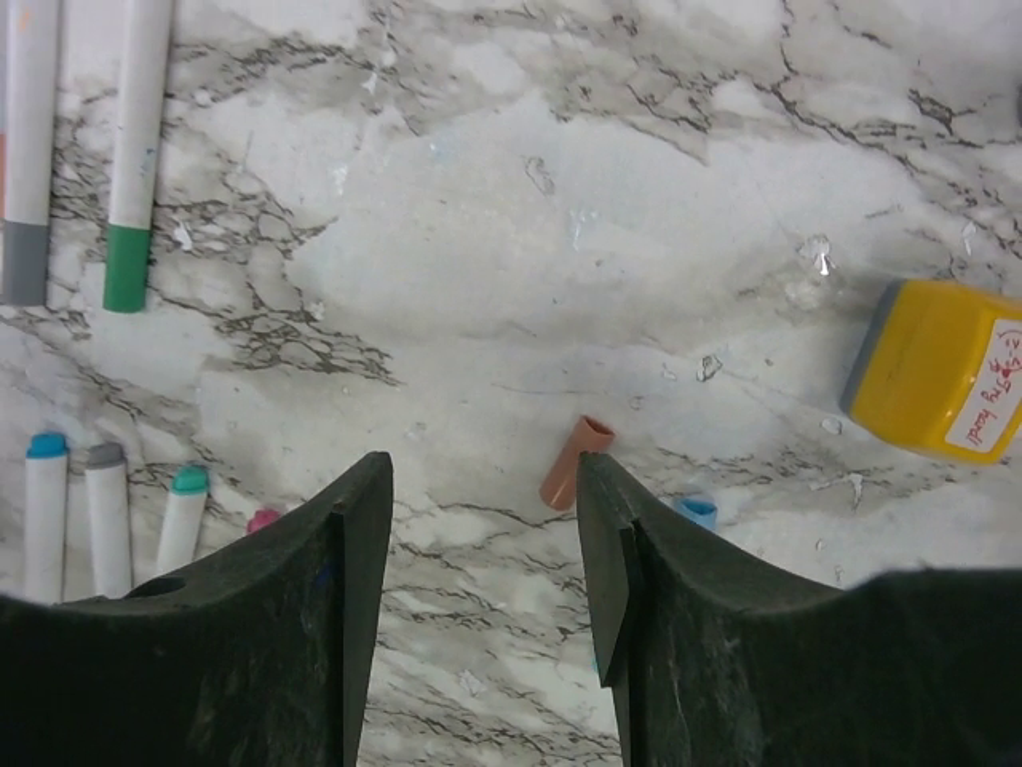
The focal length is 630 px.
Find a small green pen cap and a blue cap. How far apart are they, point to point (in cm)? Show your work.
Small green pen cap: at (125, 243), depth ≈ 21.4 cm
Blue cap: at (48, 446), depth ≈ 23.9 cm
Offset in the image plane ≈ 8.5 cm
Depth offset = 23.9 - 21.4 = 2.5 cm
Distance = √(offset in the image plane² + depth offset²) = √(8.5² + 2.5²) = 8.9 cm
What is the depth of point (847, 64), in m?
0.173
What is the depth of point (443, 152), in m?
0.198
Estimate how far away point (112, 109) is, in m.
0.215
